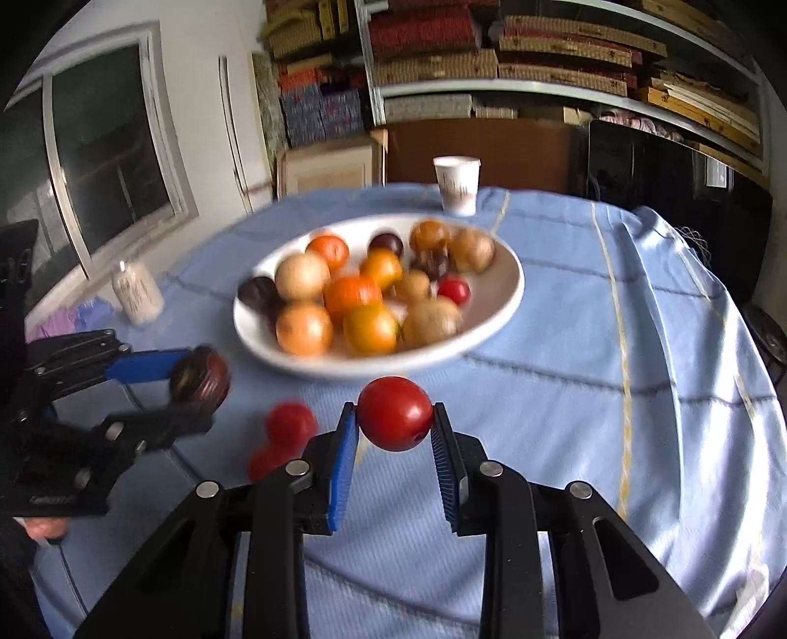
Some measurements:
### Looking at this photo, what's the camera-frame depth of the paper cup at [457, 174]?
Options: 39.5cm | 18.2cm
39.5cm

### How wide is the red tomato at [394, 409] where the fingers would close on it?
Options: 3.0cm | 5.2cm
3.0cm

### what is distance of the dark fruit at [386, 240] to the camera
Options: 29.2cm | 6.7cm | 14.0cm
29.2cm

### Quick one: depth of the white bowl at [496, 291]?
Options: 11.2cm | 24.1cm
24.1cm

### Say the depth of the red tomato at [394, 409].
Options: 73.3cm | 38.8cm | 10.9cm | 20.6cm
10.9cm

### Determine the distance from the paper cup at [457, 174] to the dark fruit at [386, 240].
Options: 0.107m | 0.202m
0.202m

